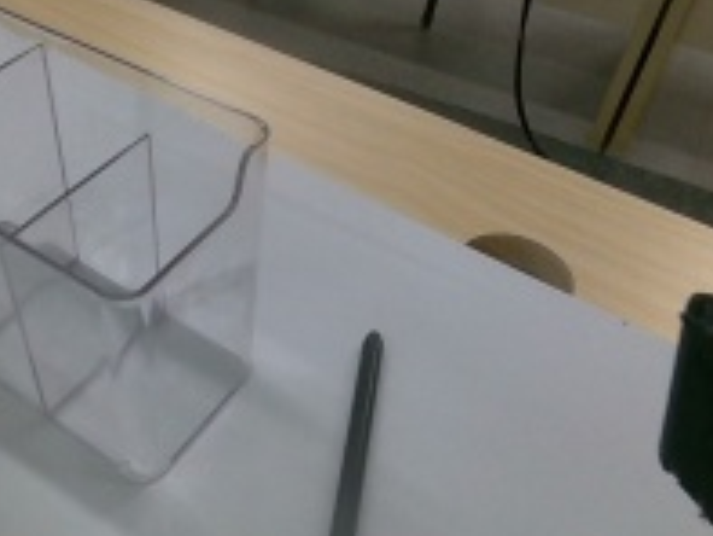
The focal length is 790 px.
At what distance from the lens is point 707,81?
5.705ft

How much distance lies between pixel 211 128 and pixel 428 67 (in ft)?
5.022

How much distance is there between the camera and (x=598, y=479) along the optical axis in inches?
10.19

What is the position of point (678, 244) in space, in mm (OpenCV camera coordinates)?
(141, -10, 375)

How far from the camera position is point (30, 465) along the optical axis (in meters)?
0.232

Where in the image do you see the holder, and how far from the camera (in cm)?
[63, 273], 17.6 cm

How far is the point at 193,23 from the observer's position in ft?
1.539

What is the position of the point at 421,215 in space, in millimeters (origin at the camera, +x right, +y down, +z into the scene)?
(28, -24, 369)

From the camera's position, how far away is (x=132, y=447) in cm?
21.9

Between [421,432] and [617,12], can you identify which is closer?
[421,432]

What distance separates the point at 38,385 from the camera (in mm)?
228

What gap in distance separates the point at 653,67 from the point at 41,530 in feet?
4.504

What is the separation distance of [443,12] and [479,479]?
1721 millimetres

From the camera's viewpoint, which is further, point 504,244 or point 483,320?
point 504,244

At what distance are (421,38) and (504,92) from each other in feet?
0.805

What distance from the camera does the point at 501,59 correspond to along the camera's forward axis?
1.726m

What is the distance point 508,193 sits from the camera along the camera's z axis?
387 millimetres

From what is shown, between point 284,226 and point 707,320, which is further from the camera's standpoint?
point 284,226
